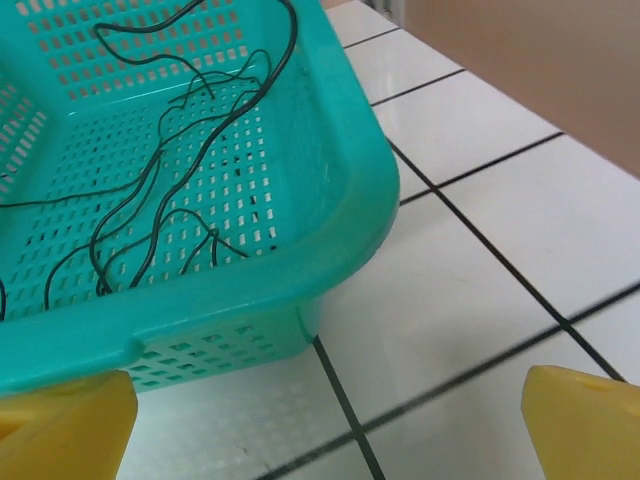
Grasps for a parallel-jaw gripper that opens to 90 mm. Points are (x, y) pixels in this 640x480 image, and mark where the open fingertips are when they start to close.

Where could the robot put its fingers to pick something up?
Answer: [[141, 216], [236, 135]]

